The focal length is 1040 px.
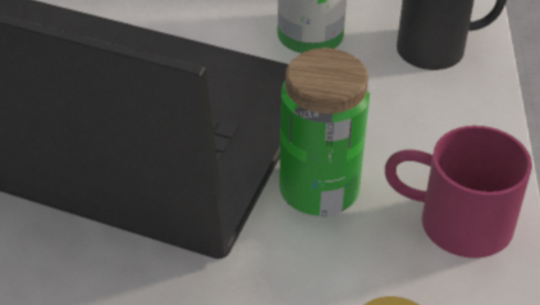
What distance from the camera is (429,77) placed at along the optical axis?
1.01 metres

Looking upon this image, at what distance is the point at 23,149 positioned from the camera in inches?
32.26

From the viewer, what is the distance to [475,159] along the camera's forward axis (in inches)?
34.38

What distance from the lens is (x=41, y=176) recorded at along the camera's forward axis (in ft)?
2.77

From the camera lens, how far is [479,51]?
1.03 meters

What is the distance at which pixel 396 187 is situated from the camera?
0.87 m

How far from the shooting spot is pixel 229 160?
0.91 m

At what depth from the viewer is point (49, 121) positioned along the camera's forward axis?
30.40 inches

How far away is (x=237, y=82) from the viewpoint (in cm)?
97.9
